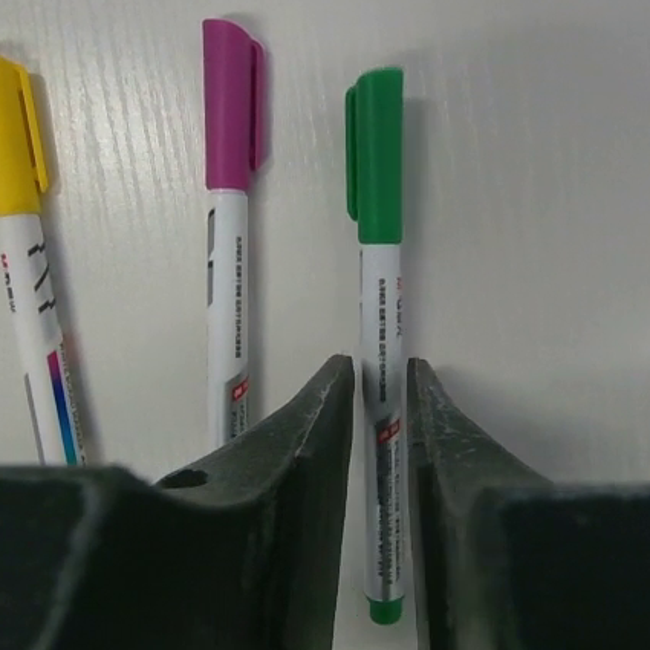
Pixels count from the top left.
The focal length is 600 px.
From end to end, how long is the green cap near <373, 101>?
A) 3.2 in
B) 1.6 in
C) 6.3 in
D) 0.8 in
B
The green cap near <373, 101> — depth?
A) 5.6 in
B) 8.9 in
A
